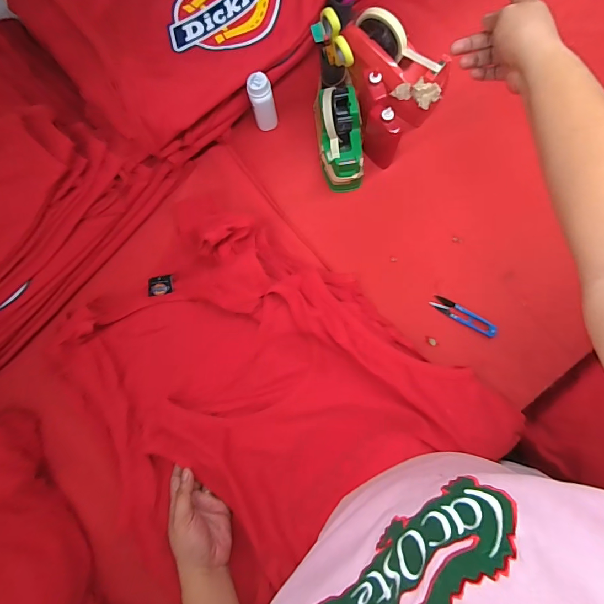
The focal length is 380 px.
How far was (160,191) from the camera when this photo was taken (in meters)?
0.65

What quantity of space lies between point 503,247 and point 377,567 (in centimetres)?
48.4

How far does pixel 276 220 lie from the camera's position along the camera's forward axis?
618 millimetres

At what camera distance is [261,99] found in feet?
1.95

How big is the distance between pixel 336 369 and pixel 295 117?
0.45 m

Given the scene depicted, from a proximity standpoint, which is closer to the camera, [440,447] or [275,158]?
[440,447]

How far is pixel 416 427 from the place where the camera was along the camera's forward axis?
0.56 m

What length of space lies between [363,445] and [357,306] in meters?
0.20

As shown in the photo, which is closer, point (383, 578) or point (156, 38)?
point (383, 578)

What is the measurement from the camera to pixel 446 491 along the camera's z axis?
305mm

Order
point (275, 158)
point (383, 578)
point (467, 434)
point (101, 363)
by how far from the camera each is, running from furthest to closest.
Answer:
point (275, 158) > point (101, 363) > point (467, 434) > point (383, 578)

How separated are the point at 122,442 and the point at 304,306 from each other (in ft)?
1.11

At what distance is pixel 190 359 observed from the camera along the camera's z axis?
586 millimetres

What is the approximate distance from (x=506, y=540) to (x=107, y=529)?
552mm

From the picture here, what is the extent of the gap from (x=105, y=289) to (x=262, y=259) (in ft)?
0.92

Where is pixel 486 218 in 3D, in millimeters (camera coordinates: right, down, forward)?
(294, -133, 608)

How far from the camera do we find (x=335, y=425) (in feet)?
1.91

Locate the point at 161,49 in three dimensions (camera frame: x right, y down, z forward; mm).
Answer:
(-210, -376, 556)

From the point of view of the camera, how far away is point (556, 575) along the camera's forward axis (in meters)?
0.21

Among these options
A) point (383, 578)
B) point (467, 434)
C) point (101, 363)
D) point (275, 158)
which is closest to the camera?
point (383, 578)

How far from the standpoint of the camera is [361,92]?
62.6 cm

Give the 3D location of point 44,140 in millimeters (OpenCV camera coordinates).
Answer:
(-363, -228, 529)
